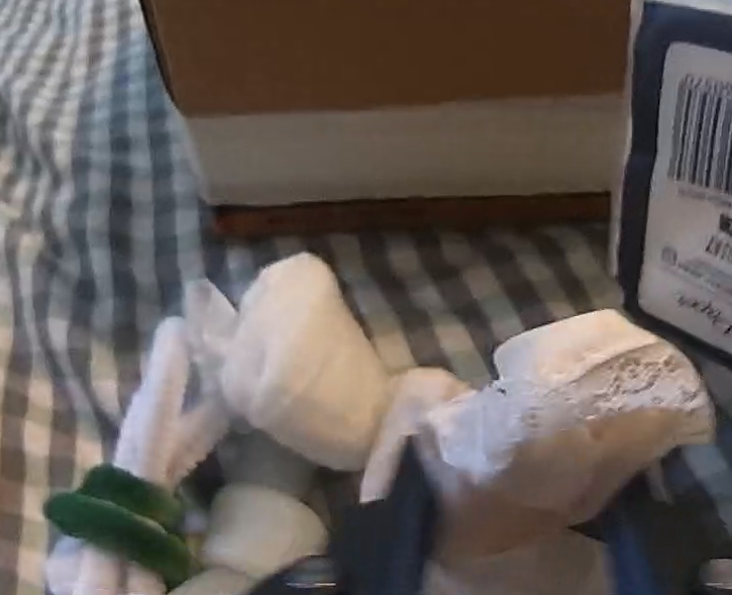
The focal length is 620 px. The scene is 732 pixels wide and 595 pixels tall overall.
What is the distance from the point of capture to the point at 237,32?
150mm

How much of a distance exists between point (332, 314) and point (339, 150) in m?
0.063

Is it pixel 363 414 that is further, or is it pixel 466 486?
pixel 363 414

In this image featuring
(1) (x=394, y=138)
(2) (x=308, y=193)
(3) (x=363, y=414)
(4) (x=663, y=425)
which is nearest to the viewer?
(4) (x=663, y=425)

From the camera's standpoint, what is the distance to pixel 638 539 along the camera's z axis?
7.8cm

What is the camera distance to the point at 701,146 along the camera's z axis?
10.9 cm

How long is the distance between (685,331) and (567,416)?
66 mm

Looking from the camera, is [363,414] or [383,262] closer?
[363,414]

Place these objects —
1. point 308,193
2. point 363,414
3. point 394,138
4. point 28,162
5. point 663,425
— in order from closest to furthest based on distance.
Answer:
point 663,425 < point 363,414 < point 394,138 < point 308,193 < point 28,162

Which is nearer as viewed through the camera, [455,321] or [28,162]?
[455,321]

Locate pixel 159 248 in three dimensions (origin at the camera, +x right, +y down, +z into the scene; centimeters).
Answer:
(-7.8, -1.8, 22.3)

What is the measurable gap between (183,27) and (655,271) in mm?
133

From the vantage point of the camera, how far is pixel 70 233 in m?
0.221

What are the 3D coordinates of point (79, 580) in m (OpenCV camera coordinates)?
(-0.071, 0.064, 0.125)

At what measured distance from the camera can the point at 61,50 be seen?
330mm

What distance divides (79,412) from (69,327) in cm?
2.8

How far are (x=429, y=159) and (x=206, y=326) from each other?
0.275 ft

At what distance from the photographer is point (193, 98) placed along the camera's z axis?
0.548 ft

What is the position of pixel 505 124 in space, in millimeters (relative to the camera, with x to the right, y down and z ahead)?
(39, -51, 174)

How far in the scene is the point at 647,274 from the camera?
0.132 m

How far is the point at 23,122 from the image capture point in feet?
0.900

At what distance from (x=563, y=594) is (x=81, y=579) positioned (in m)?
0.108

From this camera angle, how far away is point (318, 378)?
0.135 metres
